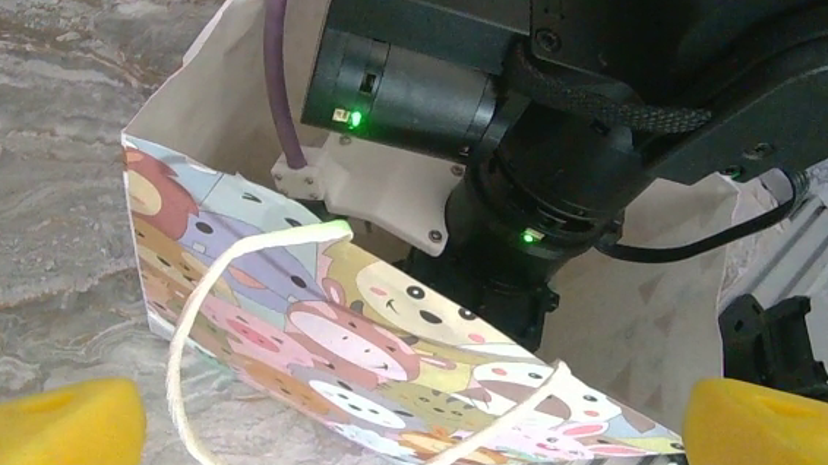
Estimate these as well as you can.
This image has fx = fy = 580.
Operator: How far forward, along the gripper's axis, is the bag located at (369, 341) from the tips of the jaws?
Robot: That'd be 10.8 centimeters.
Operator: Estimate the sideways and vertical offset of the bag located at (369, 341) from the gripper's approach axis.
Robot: Move 1.6 centimeters left and 7.6 centimeters down.
